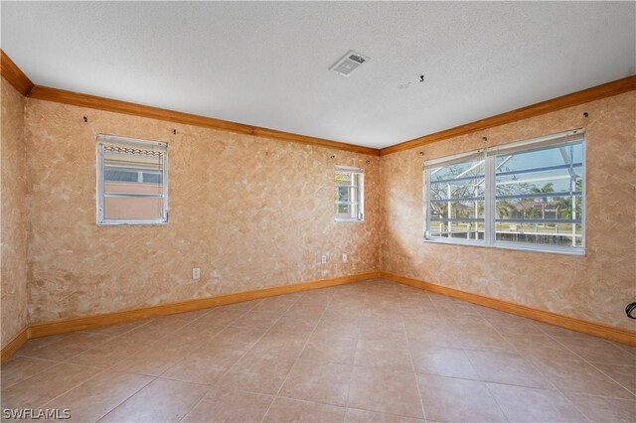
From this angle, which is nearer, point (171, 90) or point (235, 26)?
point (235, 26)

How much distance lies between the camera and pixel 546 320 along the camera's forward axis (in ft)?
10.1

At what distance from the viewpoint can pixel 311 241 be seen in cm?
457

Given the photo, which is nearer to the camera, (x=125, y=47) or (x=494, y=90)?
(x=125, y=47)

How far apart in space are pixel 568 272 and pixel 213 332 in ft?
13.3

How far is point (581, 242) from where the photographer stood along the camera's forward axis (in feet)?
9.65

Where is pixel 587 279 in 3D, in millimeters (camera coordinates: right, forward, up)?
(2927, 2826, -739)

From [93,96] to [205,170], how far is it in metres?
1.39

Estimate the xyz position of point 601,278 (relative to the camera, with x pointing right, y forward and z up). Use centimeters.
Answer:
(298, 274, -71)

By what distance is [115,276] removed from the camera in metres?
3.07

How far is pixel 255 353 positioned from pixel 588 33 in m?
3.71

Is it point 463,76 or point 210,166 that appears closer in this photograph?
point 463,76

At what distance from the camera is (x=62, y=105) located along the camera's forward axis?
285 centimetres

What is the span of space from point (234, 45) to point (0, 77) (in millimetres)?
2101

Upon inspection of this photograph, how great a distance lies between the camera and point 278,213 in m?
4.24

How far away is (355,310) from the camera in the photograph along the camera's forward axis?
353 cm

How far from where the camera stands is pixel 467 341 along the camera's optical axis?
8.70 ft

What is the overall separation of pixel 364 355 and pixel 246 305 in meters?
1.97

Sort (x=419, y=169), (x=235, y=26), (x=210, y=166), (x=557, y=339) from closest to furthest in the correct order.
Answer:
1. (x=235, y=26)
2. (x=557, y=339)
3. (x=210, y=166)
4. (x=419, y=169)

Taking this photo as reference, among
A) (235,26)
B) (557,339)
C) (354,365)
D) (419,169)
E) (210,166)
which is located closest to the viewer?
(235,26)

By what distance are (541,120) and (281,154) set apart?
3.51m

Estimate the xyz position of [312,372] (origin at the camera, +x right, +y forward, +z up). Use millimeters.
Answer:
(-44, 2111, -1309)

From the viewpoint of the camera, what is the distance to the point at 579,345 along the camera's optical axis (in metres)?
2.56
